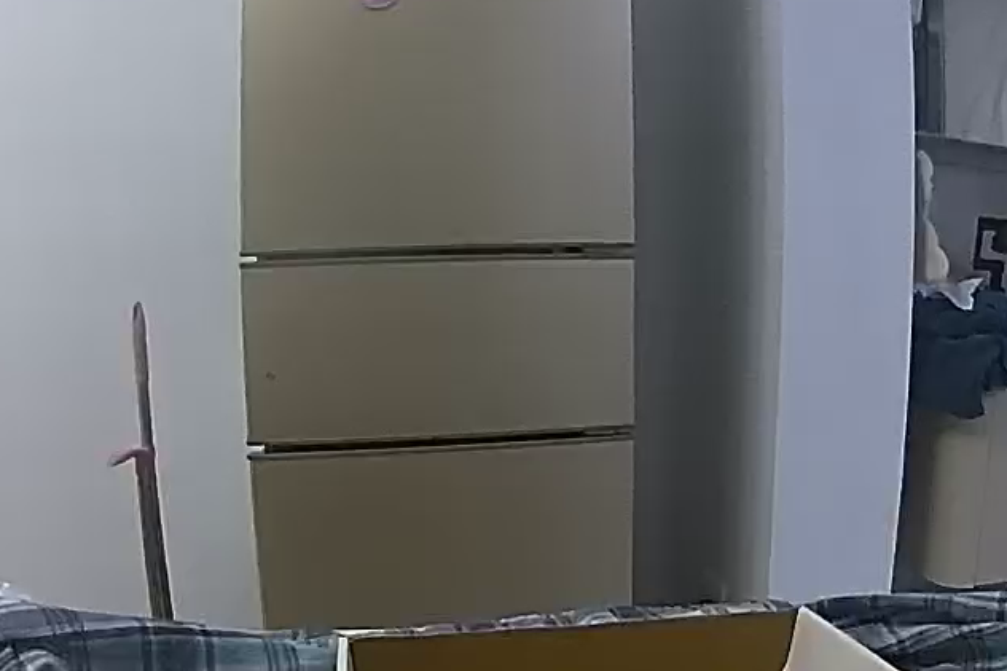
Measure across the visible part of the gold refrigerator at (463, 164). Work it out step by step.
Actual size ≈ 51.4 cm
Opposite edges: (242, 164), (631, 164)
Size in pixels = 631 - 242 = 389 px
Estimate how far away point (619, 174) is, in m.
1.287
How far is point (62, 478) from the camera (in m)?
1.644
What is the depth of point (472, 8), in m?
1.202
